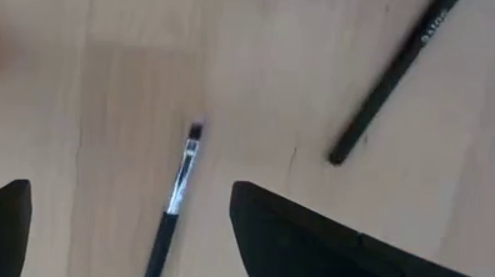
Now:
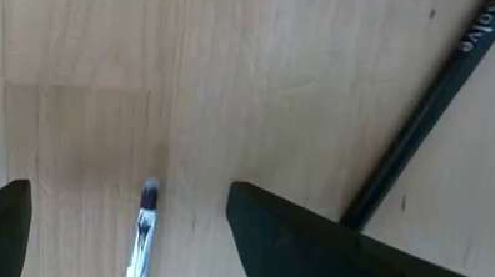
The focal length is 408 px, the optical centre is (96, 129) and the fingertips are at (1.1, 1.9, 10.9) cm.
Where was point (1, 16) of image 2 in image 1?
out of view
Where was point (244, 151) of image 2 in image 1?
[261, 99]
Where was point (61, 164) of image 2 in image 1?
[125, 109]
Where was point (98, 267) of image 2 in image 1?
[147, 185]
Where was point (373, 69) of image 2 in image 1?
[348, 45]
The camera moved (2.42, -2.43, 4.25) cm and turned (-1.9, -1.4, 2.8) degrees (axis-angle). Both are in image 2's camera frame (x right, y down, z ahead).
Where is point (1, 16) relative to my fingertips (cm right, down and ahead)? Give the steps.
Match in image 1: out of view, so can't triangulate
Depth: about 10.7 cm
Right of the camera = (x - centre x) * depth / focal length = (1 - 96) * 10.7 / 408 = -2.5 cm
Down from the camera = (y - centre y) * depth / focal length = (16 - 129) * 10.7 / 408 = -3.0 cm
From the fingertips = (right, down, depth) - fingertips = (-2.5, -3.0, 10.7) - (1.1, 1.9, 10.9) = (-3.6, -4.9, -0.2) cm
If I closed now, would that point be between the fingertips? no
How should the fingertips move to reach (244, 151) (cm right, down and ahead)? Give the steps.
Match in image 1: (261, 99)
Lens distortion: small
Without the rotation = (261, 99) rotated by (1.9, 1.4, -2.8) degrees = (271, 77)
Parallax in y = 77 - 151 = -74 px
Pixels from centre = 77 - 129 = -52 px
Depth = (focal length * move down - pixels from centre * move ahead) / parallax = (408 * (-2.43) - (-52) * 4.25) / (-74) = (-991.44 - (-221)) / (-74) = -770.44 / (-74) = 10.4 cm
Right of the camera = (x - centre x) * depth / focal length = (244 - 96) * 10.4 / 408 = 3.8 cm
Down from the camera = (y - centre y) * depth / focal length = (151 - 129) * 10.4 / 408 = 0.6 cm
From the fingertips = (right, down, depth) - fingertips = (3.8, 0.6, 10.4) - (1.1, 1.9, 10.9) = (2.7, -1.3, -0.5) cm
If I closed now, would that point be between the fingertips? maybe
